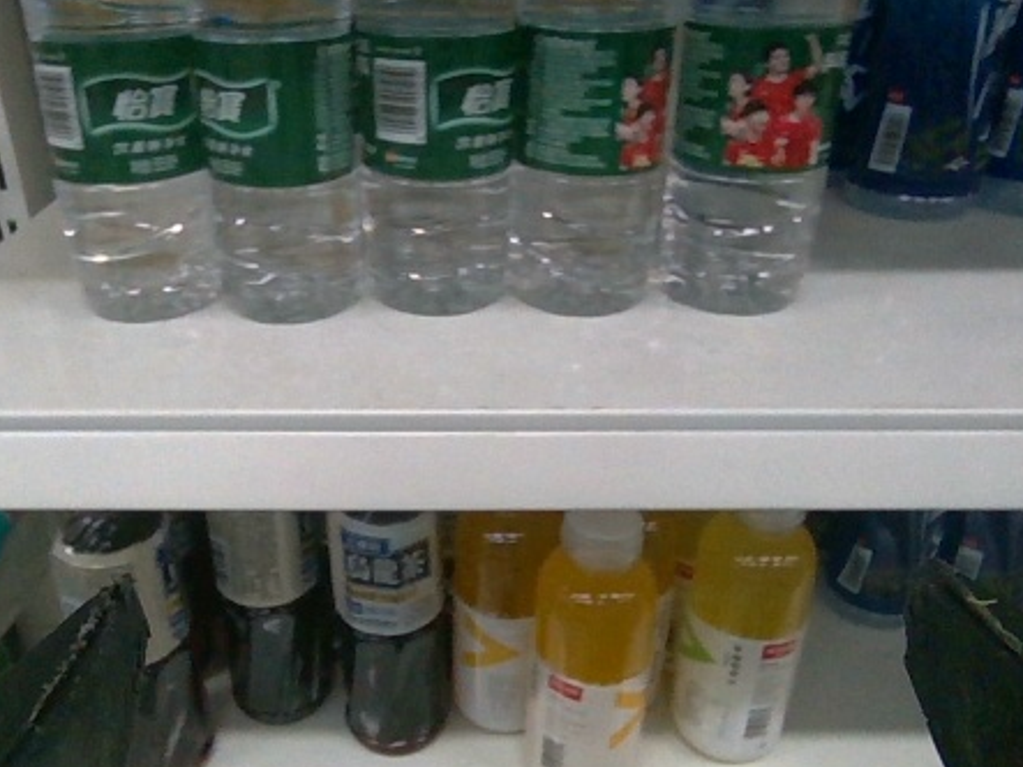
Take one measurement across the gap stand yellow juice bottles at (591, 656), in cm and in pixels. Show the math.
Real size ≈ 6.2 cm
Edges: (536, 652), (653, 662)
Apparent size = sqrt((653 - 536)^2 + (662 - 652)^2) = 117 px
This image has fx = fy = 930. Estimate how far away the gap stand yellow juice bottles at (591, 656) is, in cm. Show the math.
Depth = focal length * real size / apparent size = 930 * 6.2 / 117 = 49.3 cm
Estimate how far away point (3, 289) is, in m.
0.441
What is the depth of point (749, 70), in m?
0.350
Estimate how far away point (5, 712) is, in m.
0.078
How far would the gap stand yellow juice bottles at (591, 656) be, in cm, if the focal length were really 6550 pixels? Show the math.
Depth = focal length * real size / apparent size = 6550 * 6.2 / 117 = 347.1 cm
